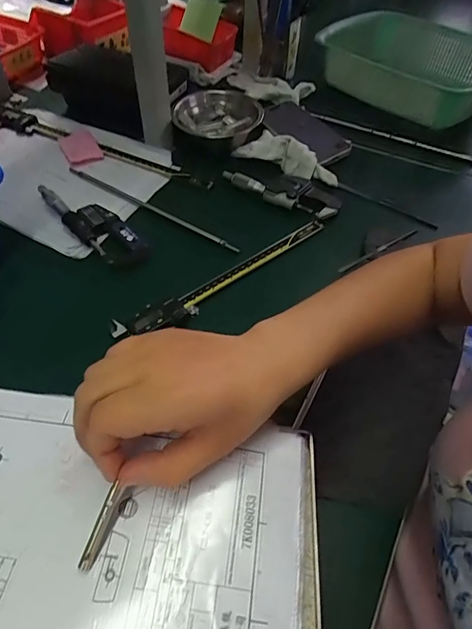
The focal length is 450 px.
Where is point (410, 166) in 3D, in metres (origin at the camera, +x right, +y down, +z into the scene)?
(0.243, -0.206, 0.622)

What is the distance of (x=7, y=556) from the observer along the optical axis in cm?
23.6

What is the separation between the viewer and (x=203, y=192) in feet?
1.917

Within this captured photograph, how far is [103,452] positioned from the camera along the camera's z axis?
0.751 feet

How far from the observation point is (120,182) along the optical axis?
1.937 ft

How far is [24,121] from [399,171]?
21.43 inches

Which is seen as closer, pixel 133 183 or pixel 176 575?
pixel 176 575

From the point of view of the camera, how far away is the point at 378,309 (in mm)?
300

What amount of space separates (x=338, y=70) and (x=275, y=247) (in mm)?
359

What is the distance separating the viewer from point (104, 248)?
1.717 ft

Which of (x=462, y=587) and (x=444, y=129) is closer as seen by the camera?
(x=462, y=587)

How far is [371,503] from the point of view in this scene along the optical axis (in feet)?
1.170

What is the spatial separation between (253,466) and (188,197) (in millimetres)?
407

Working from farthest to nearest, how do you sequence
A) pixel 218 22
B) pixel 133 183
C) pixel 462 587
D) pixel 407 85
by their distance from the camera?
1. pixel 218 22
2. pixel 407 85
3. pixel 133 183
4. pixel 462 587

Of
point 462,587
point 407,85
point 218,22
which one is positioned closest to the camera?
point 462,587

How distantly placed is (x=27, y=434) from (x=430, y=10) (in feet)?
4.227

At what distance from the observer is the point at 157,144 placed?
61.5cm

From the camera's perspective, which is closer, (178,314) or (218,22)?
(178,314)

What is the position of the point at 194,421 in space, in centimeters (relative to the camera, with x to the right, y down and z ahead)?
(-2.2, 5.5, 23.1)

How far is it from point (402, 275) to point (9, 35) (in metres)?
0.800

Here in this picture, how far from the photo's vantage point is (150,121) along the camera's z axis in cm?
59.3

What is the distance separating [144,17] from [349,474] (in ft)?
1.671

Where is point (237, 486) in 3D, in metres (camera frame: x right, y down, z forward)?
(0.001, 0.101, 0.262)
